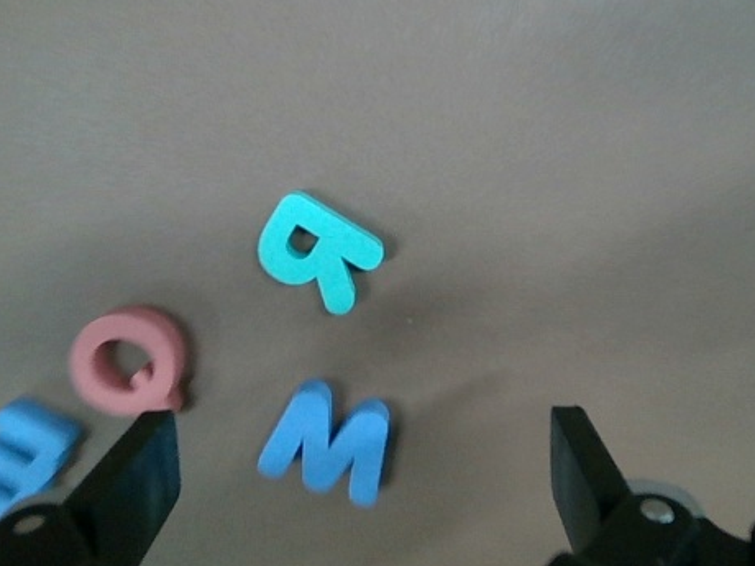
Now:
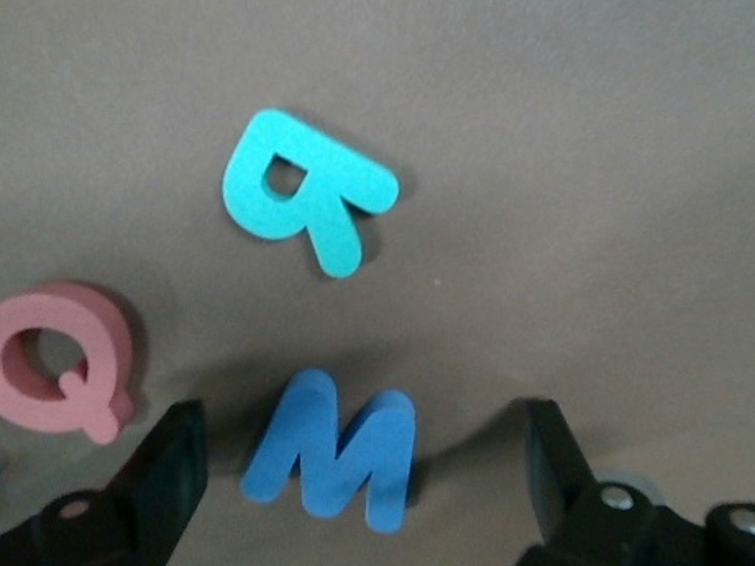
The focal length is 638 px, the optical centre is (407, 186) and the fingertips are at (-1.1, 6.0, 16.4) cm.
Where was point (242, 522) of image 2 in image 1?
[257, 492]
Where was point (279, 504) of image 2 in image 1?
[285, 480]
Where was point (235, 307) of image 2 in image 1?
[263, 330]
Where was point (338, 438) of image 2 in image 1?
[331, 432]
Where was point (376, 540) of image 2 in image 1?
[356, 512]
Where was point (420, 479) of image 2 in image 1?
[392, 466]
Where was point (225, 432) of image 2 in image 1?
[249, 422]
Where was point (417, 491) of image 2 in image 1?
[389, 474]
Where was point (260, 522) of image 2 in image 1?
[270, 493]
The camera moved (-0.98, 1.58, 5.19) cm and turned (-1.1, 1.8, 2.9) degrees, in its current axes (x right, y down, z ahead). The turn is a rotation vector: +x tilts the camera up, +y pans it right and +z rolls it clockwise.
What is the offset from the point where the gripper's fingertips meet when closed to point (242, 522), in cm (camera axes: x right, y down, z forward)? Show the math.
Same point in image 1: (257, 492)
Lens distortion: small
Without the rotation = (257, 492) rotated by (1.1, -1.8, -2.9) degrees = (253, 487)
Shift in y = 487 - 522 = -35 px
Pixels from centre = 487 - 186 = 301 px
Depth = (focal length * move down - pixels from centre * move ahead) / shift = (638 * 1.58 - 301 * 5.19) / (-35) = (1008.04 - 1562.19) / (-35) = -554.15 / (-35) = 15.8 cm
Right of the camera = (x - centre x) * depth / focal length = (242 - 407) * 15.8 / 638 = -4.1 cm
Down from the camera = (y - centre y) * depth / focal length = (522 - 186) * 15.8 / 638 = 8.3 cm
From the fingertips = (right, down, depth) - fingertips = (-4.1, 8.3, 15.8) - (-1.1, 6.0, 16.4) = (-3.0, 2.3, -0.6) cm
Between the fingers? no
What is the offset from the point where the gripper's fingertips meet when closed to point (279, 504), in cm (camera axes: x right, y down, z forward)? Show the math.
Same point in image 1: (285, 480)
Lens distortion: small
Without the rotation = (285, 480) rotated by (1.1, -1.8, -2.9) degrees = (280, 473)
Shift in y = 473 - 504 = -31 px
Pixels from centre = 473 - 186 = 287 px
Depth = (focal length * move down - pixels from centre * move ahead) / shift = (638 * 1.58 - 287 * 5.19) / (-31) = (1008.04 - 1489.53) / (-31) = -481.49 / (-31) = 15.5 cm
Right of the camera = (x - centre x) * depth / focal length = (279 - 407) * 15.5 / 638 = -3.1 cm
Down from the camera = (y - centre y) * depth / focal length = (504 - 186) * 15.5 / 638 = 7.7 cm
From the fingertips = (right, down, depth) - fingertips = (-3.1, 7.7, 15.5) - (-1.1, 6.0, 16.4) = (-2.0, 1.7, -0.9) cm
Between the fingers? maybe
